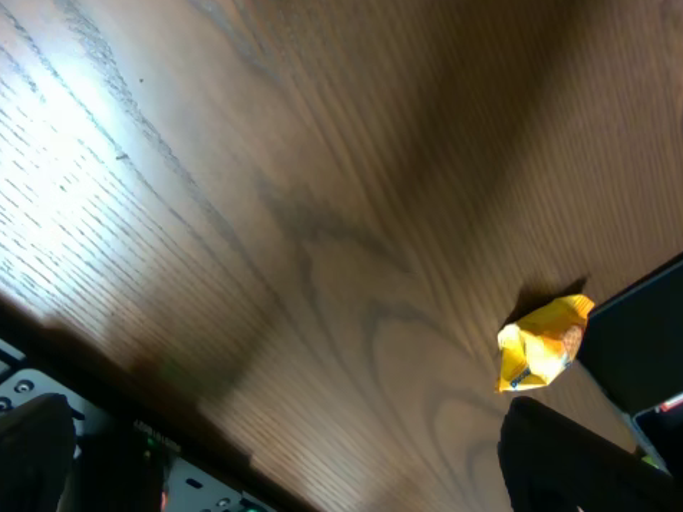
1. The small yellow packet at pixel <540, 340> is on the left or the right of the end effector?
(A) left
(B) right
(B)
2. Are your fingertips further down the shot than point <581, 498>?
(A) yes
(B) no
(B)
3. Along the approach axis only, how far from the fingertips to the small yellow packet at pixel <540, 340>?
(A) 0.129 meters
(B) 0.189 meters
(B)
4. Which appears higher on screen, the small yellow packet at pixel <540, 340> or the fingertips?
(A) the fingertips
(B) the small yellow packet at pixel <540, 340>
(B)
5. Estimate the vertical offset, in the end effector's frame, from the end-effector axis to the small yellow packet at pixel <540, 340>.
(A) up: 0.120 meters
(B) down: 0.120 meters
(B)
